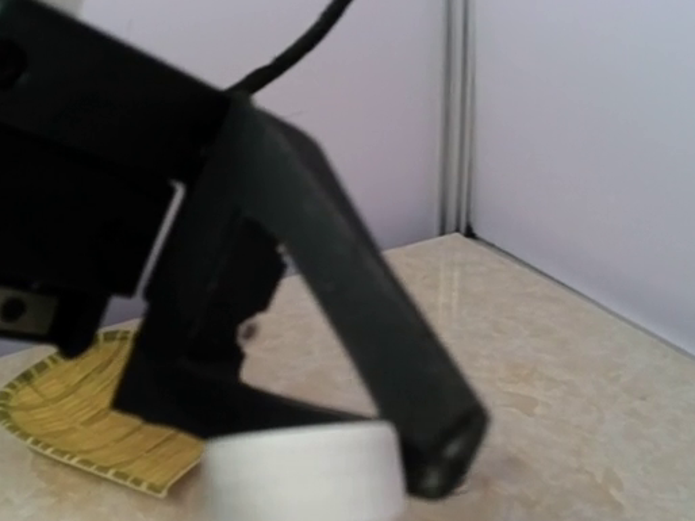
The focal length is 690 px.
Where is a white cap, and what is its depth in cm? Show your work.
Location: (329, 474)
Endpoints: (205, 488), (400, 469)
Size in pixels = sqrt((400 - 205)^2 + (488 - 469)^2) = 196 px
Real size: about 2.3 cm
Depth = focal length * real size / size in pixels = 690 * 2.3 / 196 = 8.1 cm
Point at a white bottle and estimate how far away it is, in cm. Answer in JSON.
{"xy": [306, 501], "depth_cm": 7.4}
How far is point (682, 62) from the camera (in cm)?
58.6
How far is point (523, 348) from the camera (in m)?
0.655
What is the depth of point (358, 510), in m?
0.074
